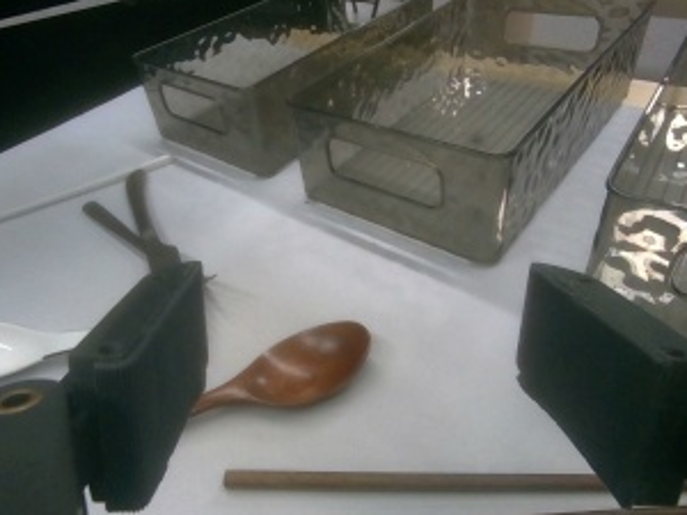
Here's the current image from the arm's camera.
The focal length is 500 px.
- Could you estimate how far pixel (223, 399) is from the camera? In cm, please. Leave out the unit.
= 23.6
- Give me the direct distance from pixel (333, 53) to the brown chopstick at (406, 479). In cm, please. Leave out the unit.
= 32.5
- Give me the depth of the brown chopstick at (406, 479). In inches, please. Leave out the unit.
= 8.2
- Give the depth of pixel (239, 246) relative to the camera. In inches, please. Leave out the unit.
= 13.3
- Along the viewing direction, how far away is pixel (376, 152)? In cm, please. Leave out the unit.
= 30.7
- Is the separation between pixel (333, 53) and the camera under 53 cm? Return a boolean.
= True
